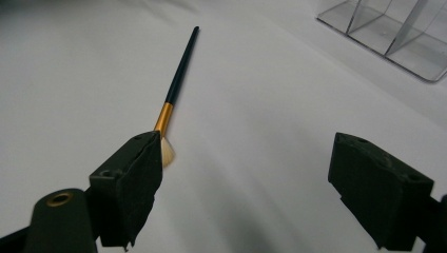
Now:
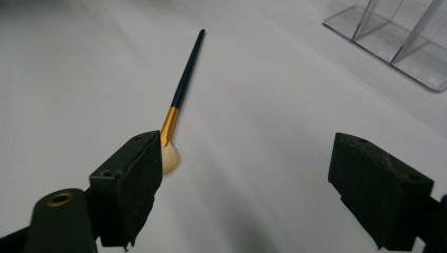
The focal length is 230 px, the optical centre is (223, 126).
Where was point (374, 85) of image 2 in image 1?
[369, 78]
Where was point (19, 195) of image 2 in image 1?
[12, 195]
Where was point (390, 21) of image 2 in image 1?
[384, 14]
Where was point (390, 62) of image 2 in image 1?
[384, 55]
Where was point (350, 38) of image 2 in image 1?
[344, 32]
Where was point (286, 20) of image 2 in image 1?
[280, 16]
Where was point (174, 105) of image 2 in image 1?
[168, 101]
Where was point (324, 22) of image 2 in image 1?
[318, 17]
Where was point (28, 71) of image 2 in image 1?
[22, 71]
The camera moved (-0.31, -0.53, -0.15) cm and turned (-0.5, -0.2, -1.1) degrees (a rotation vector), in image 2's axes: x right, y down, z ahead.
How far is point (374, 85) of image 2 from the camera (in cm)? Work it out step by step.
In image 1: (369, 78)
Lens distortion: small
With the camera's turn undone = (369, 78) rotated by (0.5, 0.2, 1.1) degrees = (371, 79)
Parallax in y = 79 − 85 = -6 px, too small to triangulate
Depth by eye ≈ 19.0 cm
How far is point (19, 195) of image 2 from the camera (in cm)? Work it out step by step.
In image 1: (12, 195)
Lens distortion: small
With the camera's turn undone = (12, 195) rotated by (0.5, 0.2, 1.1) degrees = (13, 189)
Parallax in x = 13 − 19 = -6 px, too small to triangulate
Depth by eye ≈ 16.4 cm
